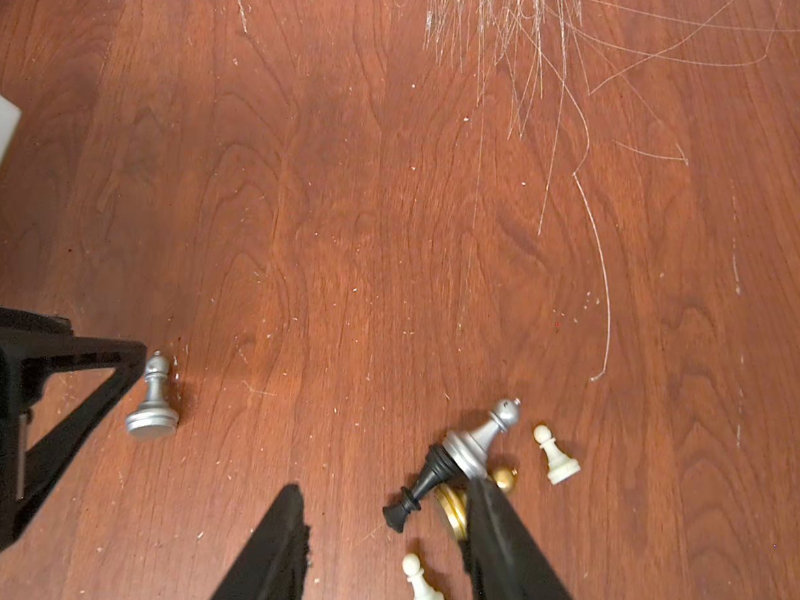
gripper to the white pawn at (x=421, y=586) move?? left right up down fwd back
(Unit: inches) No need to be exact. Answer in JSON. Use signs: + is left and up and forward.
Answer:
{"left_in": 0, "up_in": -5, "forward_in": 2}
